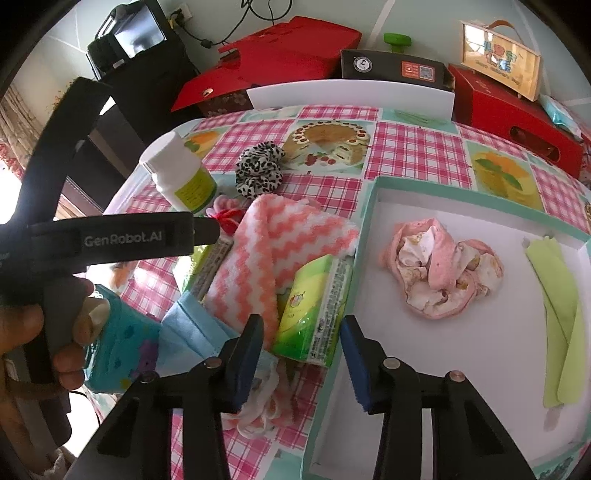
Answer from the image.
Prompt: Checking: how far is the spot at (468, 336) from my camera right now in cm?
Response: 12 cm

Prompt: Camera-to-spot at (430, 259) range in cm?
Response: 14 cm

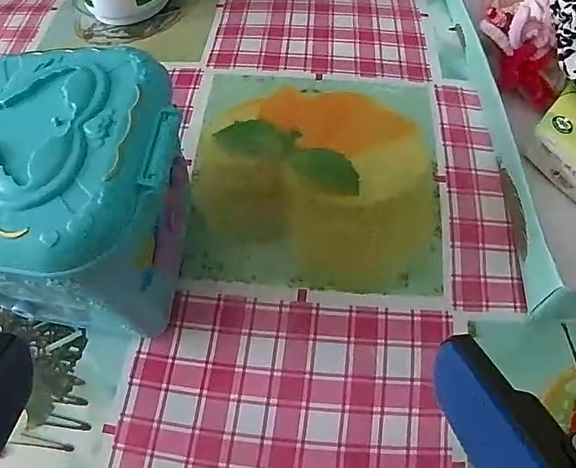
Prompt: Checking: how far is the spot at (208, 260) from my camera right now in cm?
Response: 20 cm

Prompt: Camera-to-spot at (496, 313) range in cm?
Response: 19 cm

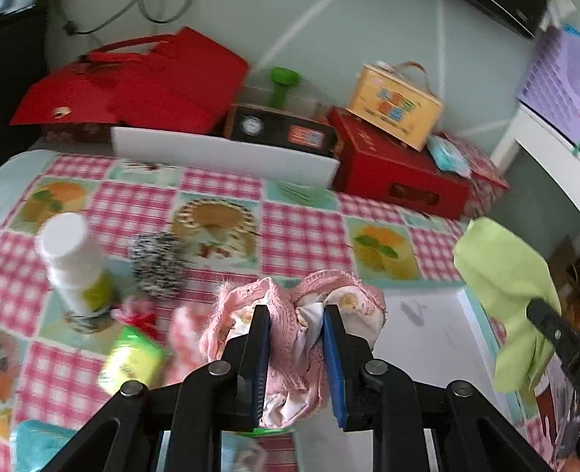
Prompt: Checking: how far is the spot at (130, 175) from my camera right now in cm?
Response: 37 cm

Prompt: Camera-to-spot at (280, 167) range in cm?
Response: 48 cm

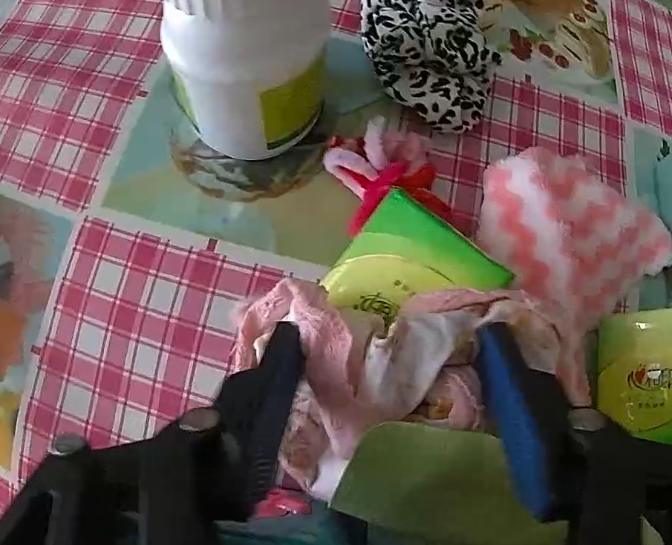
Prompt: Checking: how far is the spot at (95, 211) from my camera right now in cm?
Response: 17 cm

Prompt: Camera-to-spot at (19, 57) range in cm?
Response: 18 cm

